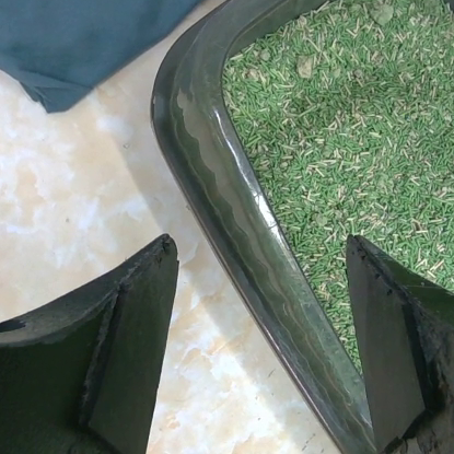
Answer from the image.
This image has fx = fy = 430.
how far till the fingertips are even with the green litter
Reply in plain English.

13.9cm more.

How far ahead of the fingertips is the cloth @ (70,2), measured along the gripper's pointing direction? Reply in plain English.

Estimated 18.7cm.

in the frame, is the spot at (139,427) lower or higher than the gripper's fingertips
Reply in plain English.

The spot at (139,427) is lower in the frame.

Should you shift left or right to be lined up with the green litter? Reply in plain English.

The green litter? right.

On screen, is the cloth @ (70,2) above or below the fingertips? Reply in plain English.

The cloth @ (70,2) appears above the fingertips in the picture.

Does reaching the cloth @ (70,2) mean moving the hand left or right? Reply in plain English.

Pretty sure it's left.

